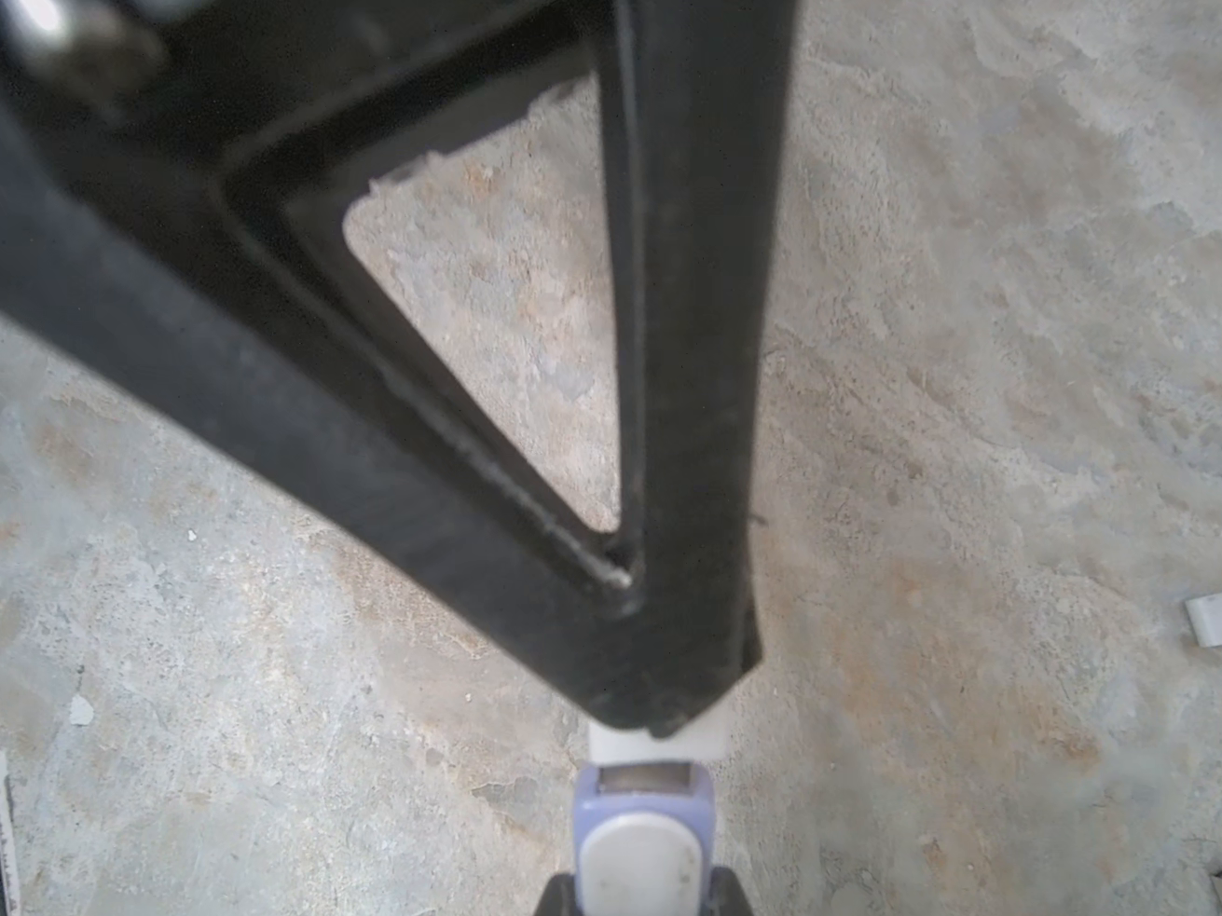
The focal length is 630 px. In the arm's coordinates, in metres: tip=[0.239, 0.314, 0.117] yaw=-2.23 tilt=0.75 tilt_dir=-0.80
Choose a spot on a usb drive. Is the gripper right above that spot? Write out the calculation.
Usb drive: at (642, 821)
Spot straight below the gripper: (642, 898)
Error right in the image ≈ -0.002 m
Error up in the image ≈ 0.012 m
Image right, in the arm's axes = (cos(yaw), sin(yaw)) = (cos(-2.23), sin(-2.23)) = (-0.612, -0.790)
Image up, in the arm's axes = (-sin(yaw), cos(yaw)) = (0.790, -0.612)
Move = error right * image right + error up * image up = -0.002 * (-0.612, -0.790) + 0.012 * (0.790, -0.612) = (0.011, -0.006) m
New position = tip + move = (0.239, 0.314) + (0.011, -0.006) = (0.250, 0.308) m
Distance to move = sqrt(0.011^2 + (-0.006)^2) = 0.013 m
Lined up (within 0.02 m)? 0.013 < 0.02, so yes
